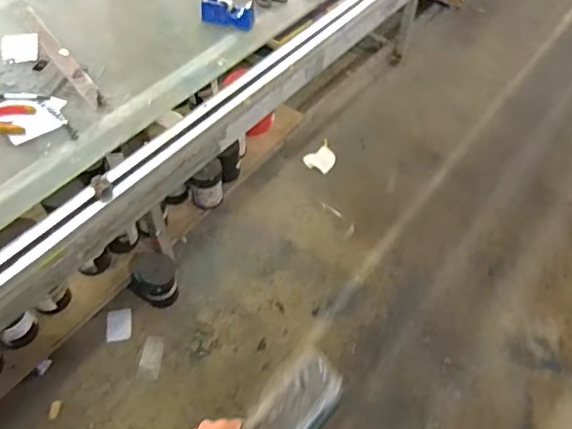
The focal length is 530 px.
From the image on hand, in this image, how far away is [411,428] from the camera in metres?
1.41

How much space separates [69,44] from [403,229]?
1153mm

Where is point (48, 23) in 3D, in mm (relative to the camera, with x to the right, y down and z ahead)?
(-547, -440, 1238)

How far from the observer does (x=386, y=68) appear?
2.21m

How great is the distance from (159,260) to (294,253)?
45.0cm

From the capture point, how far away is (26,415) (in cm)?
133.3

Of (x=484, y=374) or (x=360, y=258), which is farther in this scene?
(x=360, y=258)

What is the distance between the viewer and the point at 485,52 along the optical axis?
2.31 metres

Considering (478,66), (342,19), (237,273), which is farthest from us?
(478,66)

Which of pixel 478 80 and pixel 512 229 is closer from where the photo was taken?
pixel 512 229

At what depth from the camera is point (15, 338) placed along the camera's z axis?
1334 millimetres

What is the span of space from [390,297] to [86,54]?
108.9 centimetres

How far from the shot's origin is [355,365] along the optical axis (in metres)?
1.51

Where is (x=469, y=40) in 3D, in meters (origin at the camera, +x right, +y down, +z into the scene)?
(0.838, -0.796, 2.366)

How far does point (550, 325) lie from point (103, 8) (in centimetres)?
153.5

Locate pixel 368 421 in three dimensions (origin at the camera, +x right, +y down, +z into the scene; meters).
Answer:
(0.223, 0.561, 1.416)

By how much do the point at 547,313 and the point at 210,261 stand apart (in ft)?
3.51

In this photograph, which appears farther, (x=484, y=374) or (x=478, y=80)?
(x=478, y=80)

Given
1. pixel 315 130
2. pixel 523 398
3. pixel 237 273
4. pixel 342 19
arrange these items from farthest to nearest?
pixel 315 130, pixel 237 273, pixel 523 398, pixel 342 19

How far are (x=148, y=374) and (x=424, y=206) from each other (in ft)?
3.45

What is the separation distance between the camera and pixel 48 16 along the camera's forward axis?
1.26 metres

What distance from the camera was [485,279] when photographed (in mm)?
1684

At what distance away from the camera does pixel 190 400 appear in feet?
4.73
